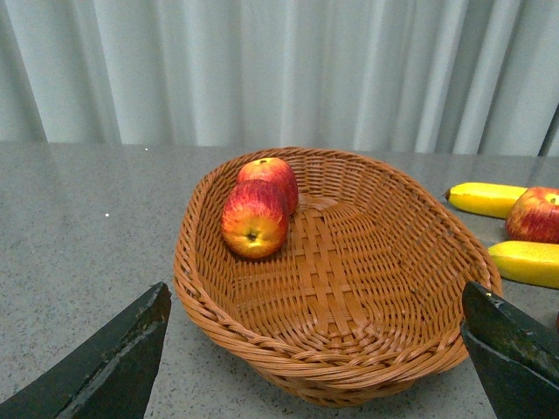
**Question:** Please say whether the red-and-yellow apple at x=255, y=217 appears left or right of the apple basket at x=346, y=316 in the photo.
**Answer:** left

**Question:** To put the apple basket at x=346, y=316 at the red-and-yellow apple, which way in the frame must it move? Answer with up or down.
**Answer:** up

